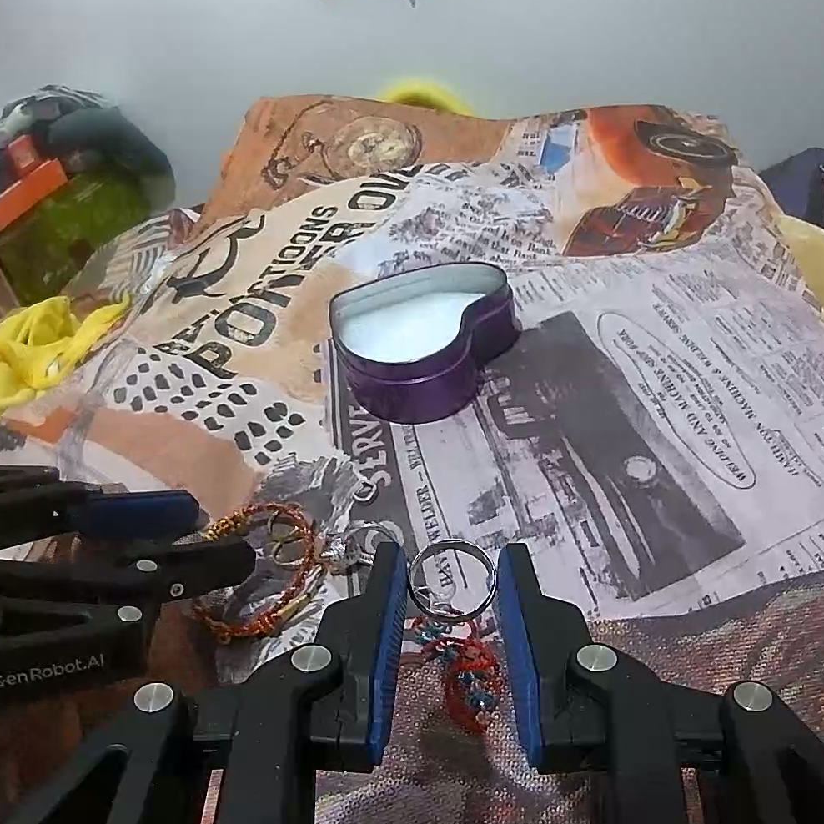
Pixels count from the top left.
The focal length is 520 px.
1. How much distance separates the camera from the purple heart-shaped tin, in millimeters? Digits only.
251
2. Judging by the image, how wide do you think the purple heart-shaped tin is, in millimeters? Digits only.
93
